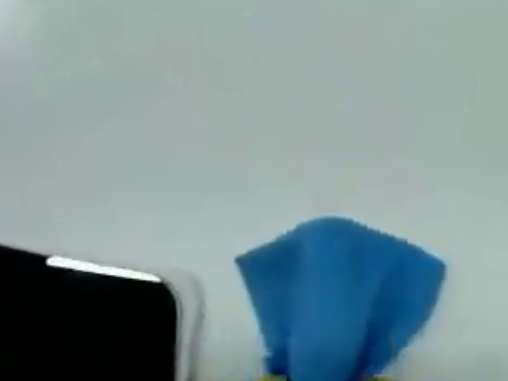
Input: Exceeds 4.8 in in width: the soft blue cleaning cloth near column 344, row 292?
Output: No.
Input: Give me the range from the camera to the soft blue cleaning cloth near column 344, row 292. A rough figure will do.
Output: 10 cm.
